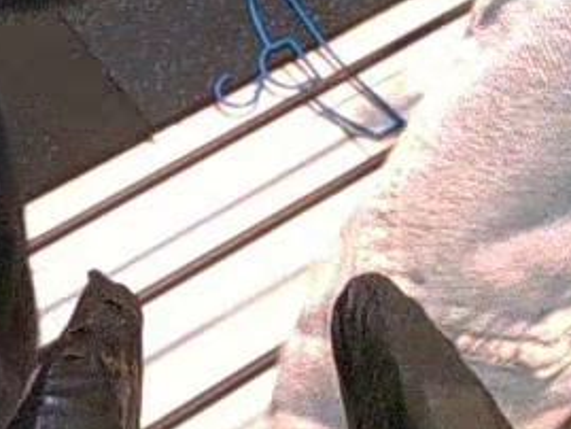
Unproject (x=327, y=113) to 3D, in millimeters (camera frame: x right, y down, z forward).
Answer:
(42, -108, 946)

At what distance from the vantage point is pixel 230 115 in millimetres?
943

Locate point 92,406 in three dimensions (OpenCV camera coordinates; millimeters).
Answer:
(-17, 17, 75)

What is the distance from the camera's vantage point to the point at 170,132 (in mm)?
930

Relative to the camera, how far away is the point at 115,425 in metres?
0.074

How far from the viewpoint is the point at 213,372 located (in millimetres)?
803

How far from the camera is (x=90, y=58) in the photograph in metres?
0.977

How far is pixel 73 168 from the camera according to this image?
901 mm

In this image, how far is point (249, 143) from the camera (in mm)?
924

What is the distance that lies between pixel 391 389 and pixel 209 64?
3.009 feet

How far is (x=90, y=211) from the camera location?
2.846 feet

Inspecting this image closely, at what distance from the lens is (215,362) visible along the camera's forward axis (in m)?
0.809

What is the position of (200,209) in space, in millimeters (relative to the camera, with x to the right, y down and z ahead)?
(-90, -5, 882)
